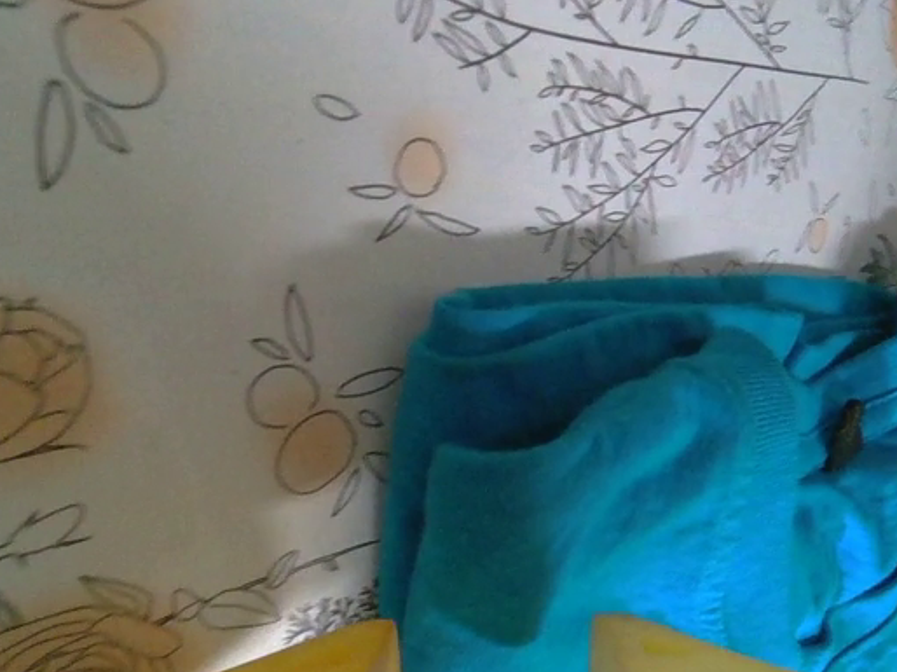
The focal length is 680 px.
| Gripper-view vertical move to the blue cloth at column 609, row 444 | Up |
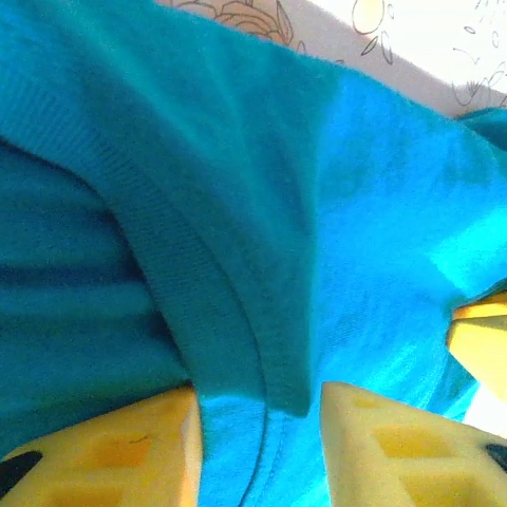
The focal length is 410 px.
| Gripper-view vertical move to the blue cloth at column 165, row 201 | Up |
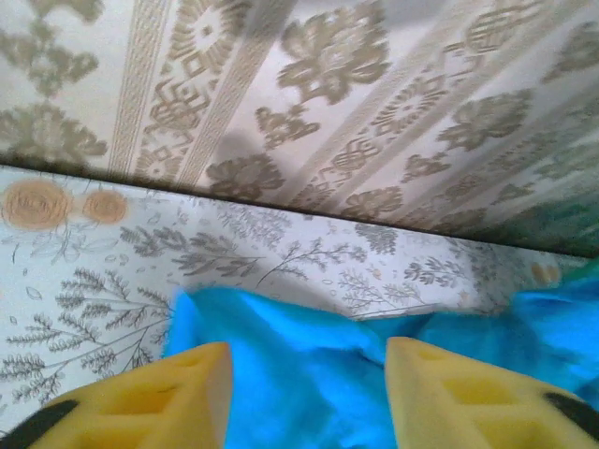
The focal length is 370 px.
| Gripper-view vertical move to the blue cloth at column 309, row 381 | Down |
